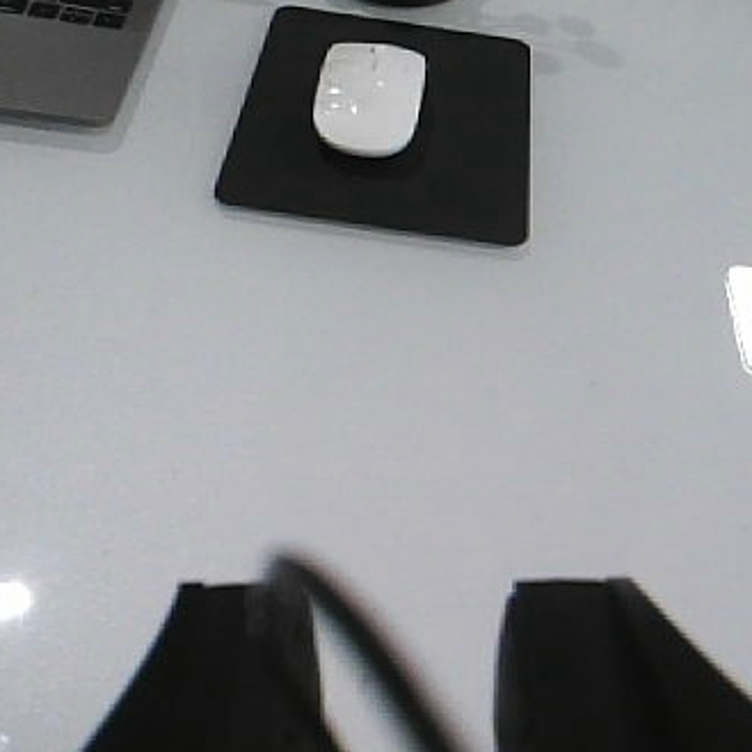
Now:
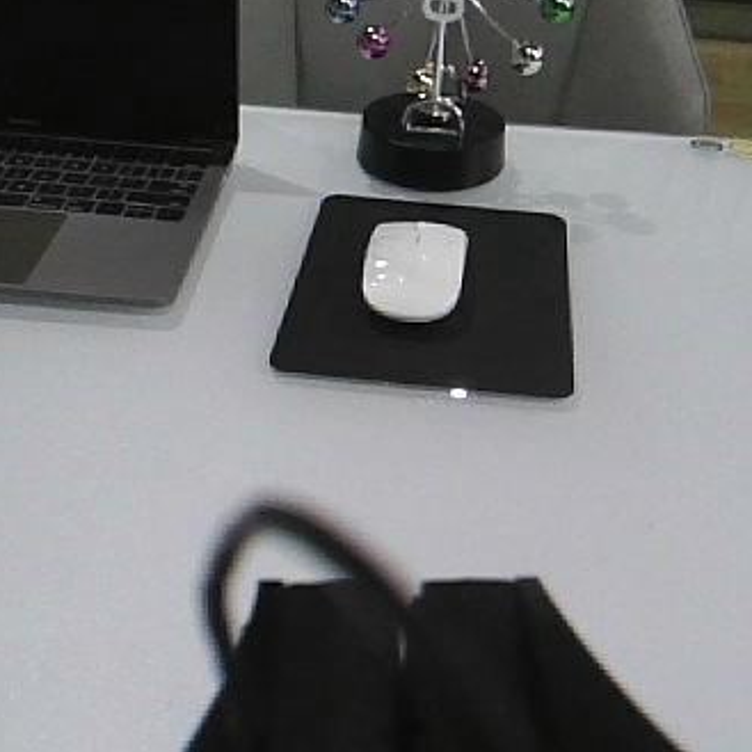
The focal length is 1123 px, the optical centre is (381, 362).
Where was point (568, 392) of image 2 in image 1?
[520, 239]
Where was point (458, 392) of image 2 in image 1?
[409, 234]
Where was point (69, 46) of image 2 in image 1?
out of view
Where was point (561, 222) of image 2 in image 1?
[525, 49]
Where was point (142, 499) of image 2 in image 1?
[80, 338]
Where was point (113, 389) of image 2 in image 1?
[49, 217]
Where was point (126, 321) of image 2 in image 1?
[63, 141]
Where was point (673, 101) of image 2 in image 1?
out of view
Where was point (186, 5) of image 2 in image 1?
out of view
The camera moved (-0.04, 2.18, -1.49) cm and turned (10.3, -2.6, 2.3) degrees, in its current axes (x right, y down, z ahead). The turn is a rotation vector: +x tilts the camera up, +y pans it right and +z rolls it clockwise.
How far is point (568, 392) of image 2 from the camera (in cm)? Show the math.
Same point in image 1: (520, 239)
Lens distortion: small
Corrected for the turn = (520, 239) rotated by (-10.3, 2.6, -2.3) degrees = (571, 435)
Shift in y = 435 - 392 = 43 px
Pixels from centre = 435 - 362 = 73 px
Depth = (focal length · move down - pixels from centre · move ahead) / shift = (1123 · 2.18 - 73 · (-1.49)) / 43 = (2448.14 - (-108.77)) / 43 = 2556.91 / 43 = 59.5 cm
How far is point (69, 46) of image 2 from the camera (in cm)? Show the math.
Same point in image 1: out of view, so can't triangulate
Estimated depth ≈ 77.5 cm
